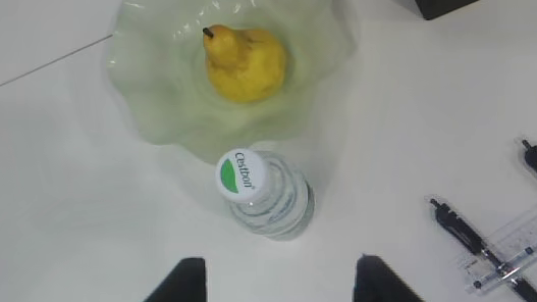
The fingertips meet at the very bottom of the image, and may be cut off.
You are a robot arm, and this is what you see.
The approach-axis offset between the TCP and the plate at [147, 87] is thirty-seven centimetres.
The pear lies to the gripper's left.
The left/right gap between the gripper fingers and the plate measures twelve centimetres to the left.
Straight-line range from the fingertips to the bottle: eighteen centimetres.
